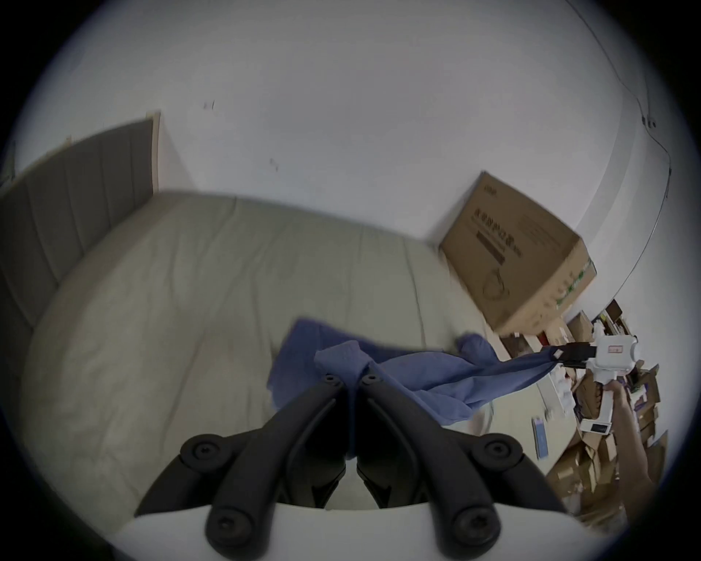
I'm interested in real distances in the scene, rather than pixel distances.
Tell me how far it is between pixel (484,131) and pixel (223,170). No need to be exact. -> Around 118 cm.
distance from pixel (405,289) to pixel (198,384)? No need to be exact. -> Around 61 cm.
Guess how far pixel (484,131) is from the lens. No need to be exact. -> Around 67 cm.
